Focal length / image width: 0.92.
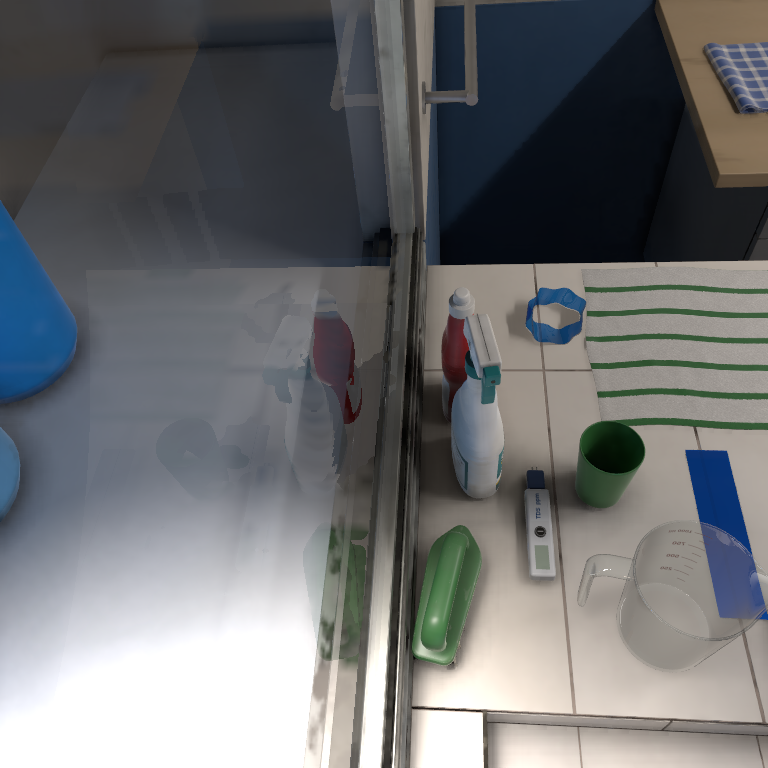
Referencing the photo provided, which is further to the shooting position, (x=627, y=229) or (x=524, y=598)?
(x=627, y=229)

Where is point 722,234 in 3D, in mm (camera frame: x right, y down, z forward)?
(710, -314, 1489)

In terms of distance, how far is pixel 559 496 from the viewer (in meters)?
0.90

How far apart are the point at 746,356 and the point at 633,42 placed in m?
0.96

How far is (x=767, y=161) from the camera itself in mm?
1179

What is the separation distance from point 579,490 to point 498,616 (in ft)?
0.61

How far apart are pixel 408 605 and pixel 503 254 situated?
155.9cm

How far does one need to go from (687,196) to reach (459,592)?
1316 mm

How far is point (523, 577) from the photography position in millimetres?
841

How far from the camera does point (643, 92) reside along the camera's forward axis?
171.5 cm

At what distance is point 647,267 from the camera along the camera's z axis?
1.12m

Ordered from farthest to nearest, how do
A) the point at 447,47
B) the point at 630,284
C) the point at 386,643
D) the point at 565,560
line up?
the point at 447,47 > the point at 630,284 > the point at 565,560 > the point at 386,643

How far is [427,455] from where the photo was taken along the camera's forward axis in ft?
3.12

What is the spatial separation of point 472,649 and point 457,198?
1.46 m

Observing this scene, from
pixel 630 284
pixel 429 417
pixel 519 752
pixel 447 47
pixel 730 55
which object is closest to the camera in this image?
pixel 519 752

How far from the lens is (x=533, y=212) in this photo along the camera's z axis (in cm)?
202.6

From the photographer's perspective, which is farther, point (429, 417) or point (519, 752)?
point (429, 417)

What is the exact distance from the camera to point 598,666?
775mm

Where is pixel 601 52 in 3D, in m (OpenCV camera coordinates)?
(0.504, -0.768, 1.643)

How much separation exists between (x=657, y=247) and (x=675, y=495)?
1261mm

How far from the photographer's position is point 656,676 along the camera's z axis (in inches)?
30.09

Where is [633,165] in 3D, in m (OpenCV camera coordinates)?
(0.661, -0.579, 1.881)
